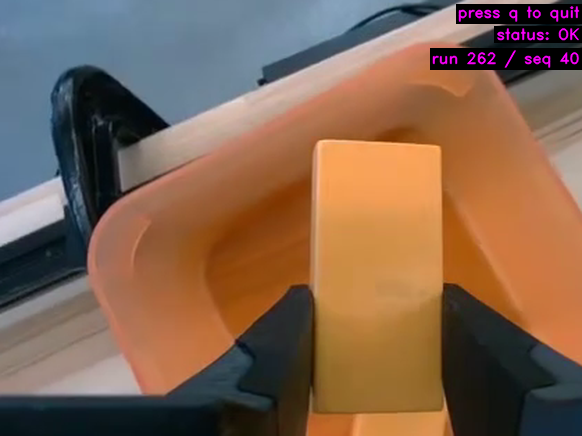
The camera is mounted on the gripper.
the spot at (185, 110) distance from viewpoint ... 112.4 cm
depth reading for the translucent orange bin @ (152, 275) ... 16.3 cm
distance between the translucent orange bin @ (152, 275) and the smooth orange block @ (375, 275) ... 9.5 cm
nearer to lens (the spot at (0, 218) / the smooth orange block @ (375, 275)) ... The smooth orange block @ (375, 275)
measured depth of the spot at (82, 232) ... 17.0 cm
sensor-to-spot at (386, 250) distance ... 9.6 cm
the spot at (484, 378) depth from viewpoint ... 6.9 cm
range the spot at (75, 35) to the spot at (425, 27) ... 123.9 cm
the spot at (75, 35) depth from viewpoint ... 120.5 cm
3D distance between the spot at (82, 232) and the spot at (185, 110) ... 100.5 cm
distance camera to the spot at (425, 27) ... 18.9 cm
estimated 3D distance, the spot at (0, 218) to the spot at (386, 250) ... 18.2 cm
